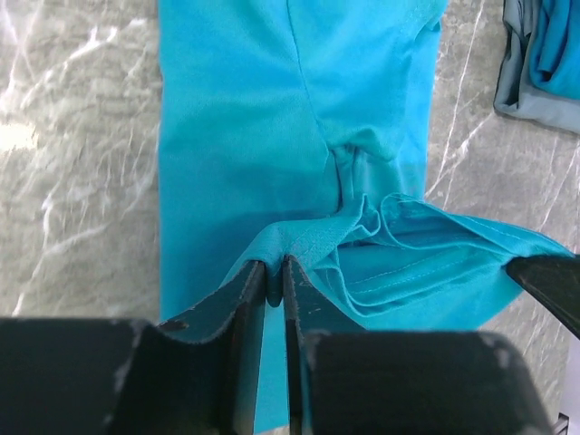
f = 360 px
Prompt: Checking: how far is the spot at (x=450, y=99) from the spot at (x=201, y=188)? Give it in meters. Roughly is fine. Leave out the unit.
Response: 0.25

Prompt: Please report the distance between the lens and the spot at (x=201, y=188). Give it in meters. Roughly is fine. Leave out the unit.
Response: 0.20

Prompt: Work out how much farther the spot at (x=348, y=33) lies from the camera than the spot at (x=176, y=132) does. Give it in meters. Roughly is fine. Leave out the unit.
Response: 0.04

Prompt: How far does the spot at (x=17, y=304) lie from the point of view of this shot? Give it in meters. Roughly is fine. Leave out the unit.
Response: 0.17

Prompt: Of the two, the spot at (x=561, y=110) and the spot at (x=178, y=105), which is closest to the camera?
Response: spot at (x=178, y=105)

